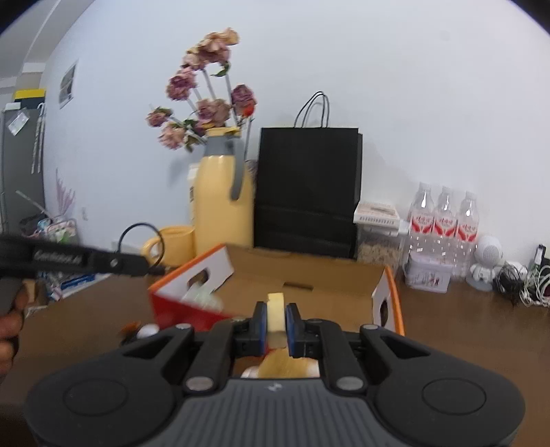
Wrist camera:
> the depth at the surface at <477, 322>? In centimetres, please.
It's roughly 36.3 cm from the lens.
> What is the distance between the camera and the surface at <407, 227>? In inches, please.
Depth: 19.3 in.
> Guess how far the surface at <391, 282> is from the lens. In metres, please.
Roughly 0.372 m from the viewpoint.
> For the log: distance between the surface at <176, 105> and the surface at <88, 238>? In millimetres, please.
About 1148 mm, straight-line.
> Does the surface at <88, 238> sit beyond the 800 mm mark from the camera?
Yes
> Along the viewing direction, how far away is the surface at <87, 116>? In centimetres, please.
The camera is 108.5 cm from the surface at <87, 116>.
